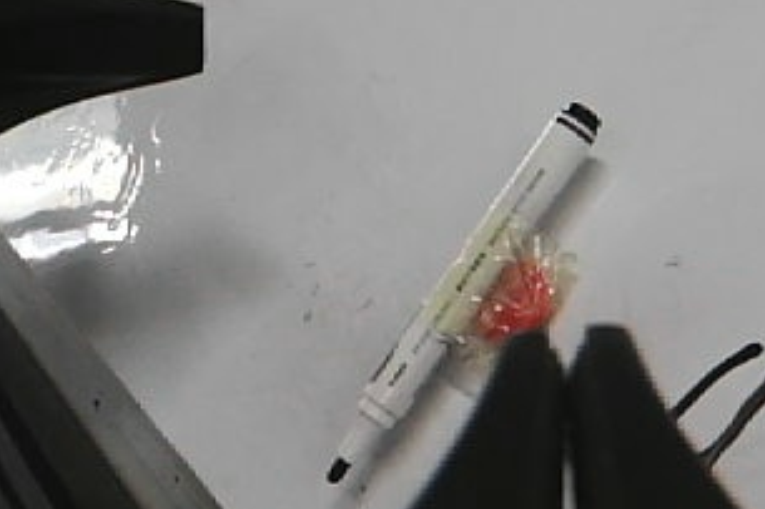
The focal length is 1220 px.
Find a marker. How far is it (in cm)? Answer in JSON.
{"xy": [560, 151], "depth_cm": 40.9}
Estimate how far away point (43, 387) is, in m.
0.506
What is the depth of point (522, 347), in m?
0.106
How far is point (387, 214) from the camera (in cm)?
44.6
